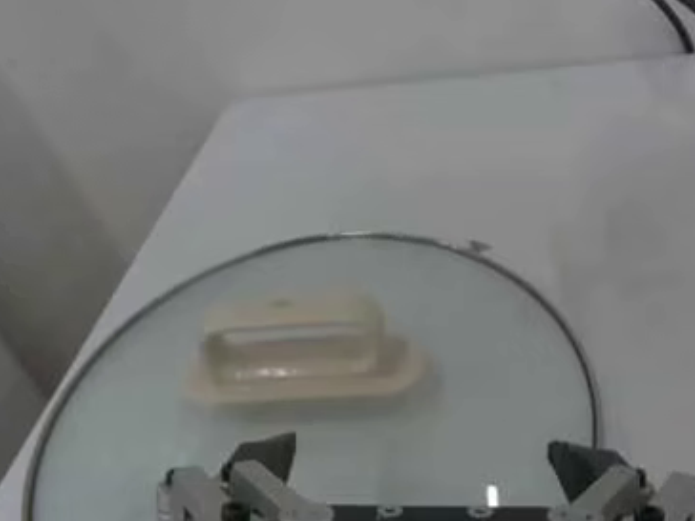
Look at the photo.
Prompt: Would you say point column 682, row 250 or point column 100, row 262 is farther from the camera?
Response: Point column 100, row 262 lies farther out.

Prompt: I'd like the distance from the camera to point column 379, row 245. Use centimetres.
Response: Maybe 41.4cm.

Prompt: Ranking point column 411, row 14 and point column 369, row 453 by distance from the camera, which comes out farther?
Response: Point column 411, row 14 sits farther back.

Prompt: Is point column 189, row 306 more than 62cm from where the picture was taken?
Response: No

Prompt: What depth does the camera see point column 667, row 378 at, in centimetres?
Response: Around 29.9cm.

Prompt: Estimate the distance that separates point column 189, row 306 and point column 379, row 245. Use centimetres.
Response: About 12.6cm.

Prompt: What's the length of the vector from point column 411, row 14 to point column 682, row 250, in centimetres?
Response: 34.3cm

